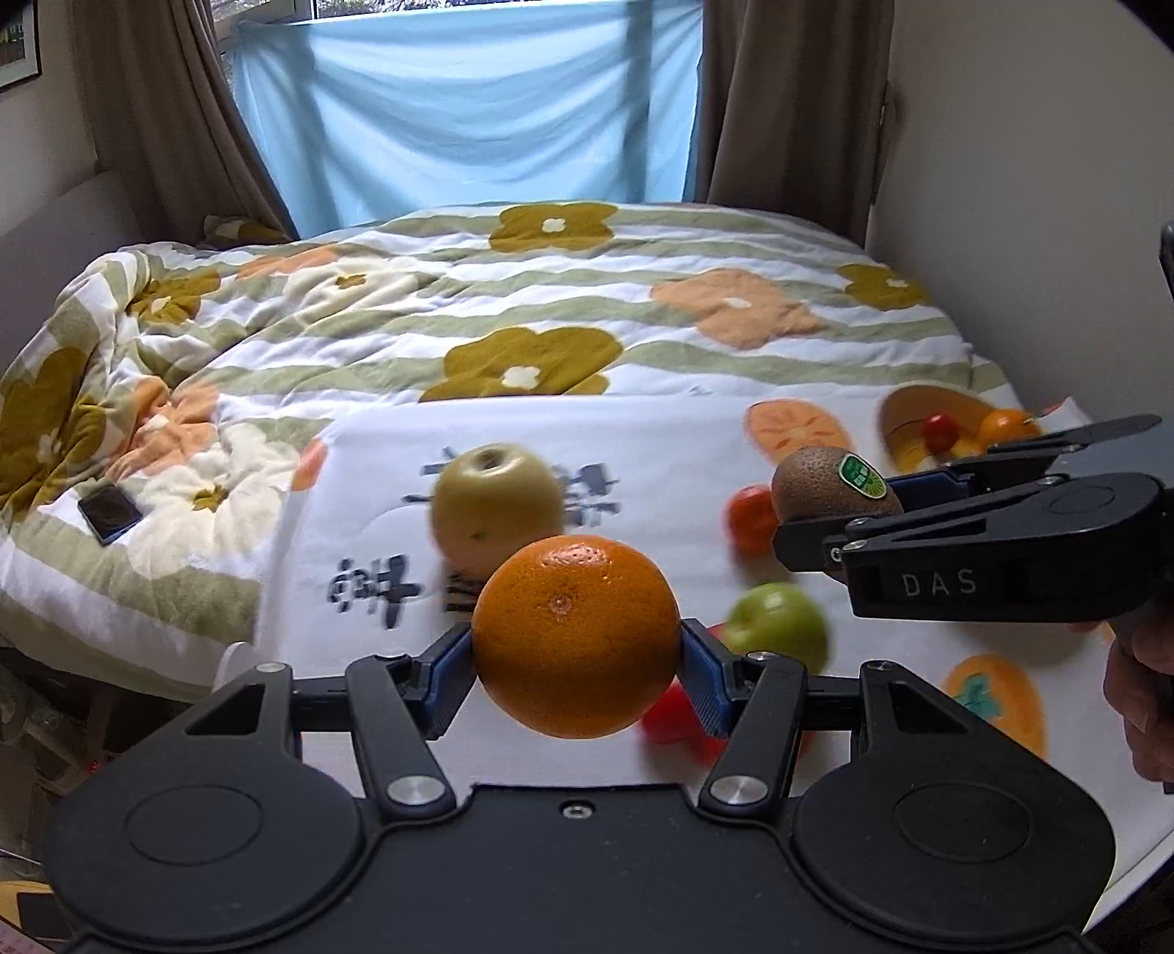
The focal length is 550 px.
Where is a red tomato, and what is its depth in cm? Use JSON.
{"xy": [752, 521], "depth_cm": 29.0}
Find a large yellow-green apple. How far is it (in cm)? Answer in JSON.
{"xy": [495, 498], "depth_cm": 26.1}
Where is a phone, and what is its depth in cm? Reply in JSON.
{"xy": [108, 508], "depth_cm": 57.1}
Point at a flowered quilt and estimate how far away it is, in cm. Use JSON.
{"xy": [185, 376], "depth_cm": 77.8}
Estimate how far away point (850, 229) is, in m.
1.302
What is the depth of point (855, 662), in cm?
25.7
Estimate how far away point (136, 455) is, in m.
0.645
